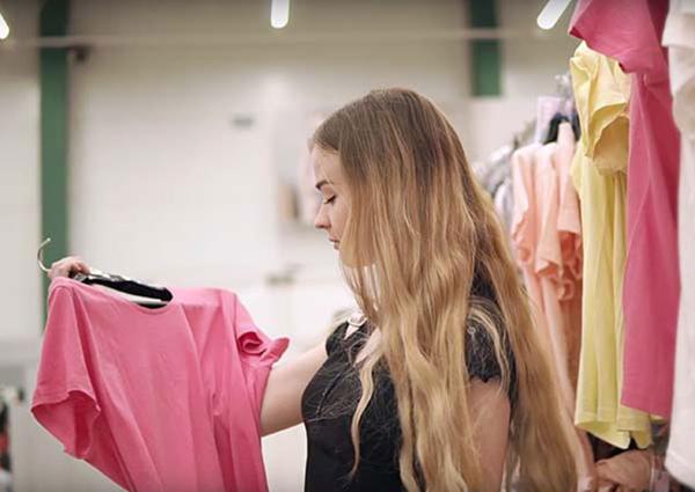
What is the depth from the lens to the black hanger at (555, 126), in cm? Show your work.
Edge pixels: (565, 114), (543, 144)
Actual span across the view ~ 9.3 cm
Apparent span = sqrt((565 - 543)**2 + (144 - 114)**2) = 37 px
Focal length ~ 820 px
Depth = focal length * actual span / apparent span = 820 * 9.3 / 37 = 206.1 cm
